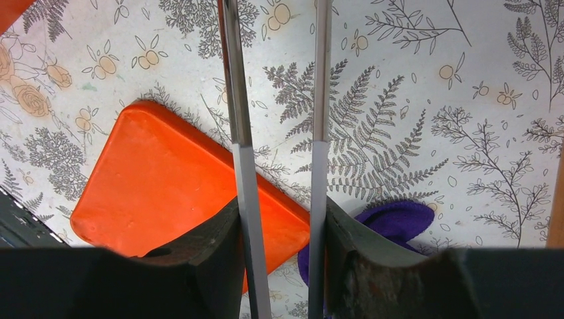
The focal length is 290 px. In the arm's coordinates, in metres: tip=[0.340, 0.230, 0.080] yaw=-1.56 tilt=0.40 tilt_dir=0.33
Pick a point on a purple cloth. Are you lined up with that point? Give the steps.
Purple cloth: at (393, 220)
Spot straight below the gripper: (283, 198)
Error right in the picture ~ 0.077 m
Error up in the picture ~ -0.060 m
Picture right, in the arm's axes = (cos(yaw), sin(yaw)) = (cos(-1.56), sin(-1.56)) = (0.011, -1.000)
Picture up, in the arm's axes = (-sin(yaw), cos(yaw)) = (1.000, 0.011)
Move = error right * picture right + error up * picture up = 0.077 * (0.011, -1.000) + (-0.060) * (1.000, 0.011) = (-0.059, -0.078) m
New position = tip + move = (0.340, 0.230) + (-0.059, -0.078) = (0.281, 0.152) m
Distance to move = sqrt((-0.059)**2 + (-0.078)**2) = 0.098 m
Lined up (within 0.02 m)? 0.098 >= 0.02, so no
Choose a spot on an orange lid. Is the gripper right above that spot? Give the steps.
Orange lid: at (166, 180)
Spot straight below the gripper: (283, 198)
Error right in the picture ~ -0.110 m
Error up in the picture ~ -0.041 m (measured parallel to the ground, though from here the point appears above the landing spot)
Picture right, in the arm's axes = (cos(yaw), sin(yaw)) = (cos(-1.56), sin(-1.56)) = (0.011, -1.000)
Picture up, in the arm's axes = (-sin(yaw), cos(yaw)) = (1.000, 0.011)
Move = error right * picture right + error up * picture up = -0.110 * (0.011, -1.000) + (-0.041) * (1.000, 0.011) = (-0.042, 0.110) m
New position = tip + move = (0.340, 0.230) + (-0.042, 0.110) = (0.298, 0.340) m
Distance to move = sqrt((-0.042)**2 + 0.110**2) = 0.118 m
Lined up (within 0.02 m)? 0.118 >= 0.02, so no
